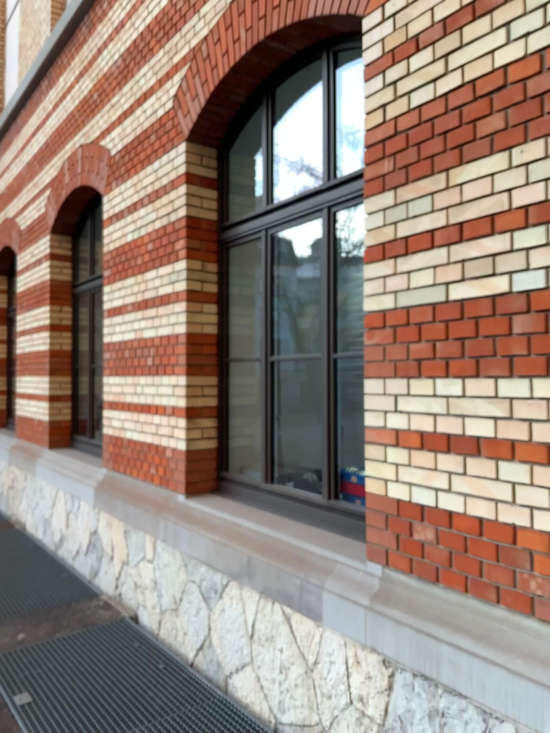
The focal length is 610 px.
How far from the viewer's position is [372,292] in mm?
2605

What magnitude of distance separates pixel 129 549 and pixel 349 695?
7.70 feet

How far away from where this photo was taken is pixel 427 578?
2.34m

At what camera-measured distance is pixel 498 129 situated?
209cm

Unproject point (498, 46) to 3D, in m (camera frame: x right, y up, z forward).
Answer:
(0.77, 1.08, 2.10)

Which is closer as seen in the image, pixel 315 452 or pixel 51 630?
pixel 315 452

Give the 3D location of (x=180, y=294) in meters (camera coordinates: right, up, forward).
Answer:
(-0.65, 0.44, 4.23)

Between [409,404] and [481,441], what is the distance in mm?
352

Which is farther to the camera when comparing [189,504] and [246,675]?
[189,504]

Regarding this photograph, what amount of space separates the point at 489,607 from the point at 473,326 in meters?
0.97

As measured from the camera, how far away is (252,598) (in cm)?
317

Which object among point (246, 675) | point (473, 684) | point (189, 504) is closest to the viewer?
point (473, 684)

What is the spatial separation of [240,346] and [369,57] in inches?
86.7

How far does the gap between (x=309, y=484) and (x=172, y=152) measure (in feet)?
8.32

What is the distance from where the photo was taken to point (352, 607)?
8.27 ft

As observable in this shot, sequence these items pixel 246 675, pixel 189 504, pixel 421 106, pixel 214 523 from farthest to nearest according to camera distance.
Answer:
pixel 189 504 > pixel 214 523 > pixel 246 675 > pixel 421 106

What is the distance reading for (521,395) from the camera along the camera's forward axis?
2014mm

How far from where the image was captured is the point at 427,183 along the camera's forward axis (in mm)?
2357

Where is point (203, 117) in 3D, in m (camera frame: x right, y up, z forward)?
(-0.45, 1.55, 3.93)

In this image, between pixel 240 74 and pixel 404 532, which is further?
pixel 240 74

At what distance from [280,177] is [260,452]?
6.23 feet

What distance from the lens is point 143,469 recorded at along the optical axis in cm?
458

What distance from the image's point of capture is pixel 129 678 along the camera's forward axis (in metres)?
3.37
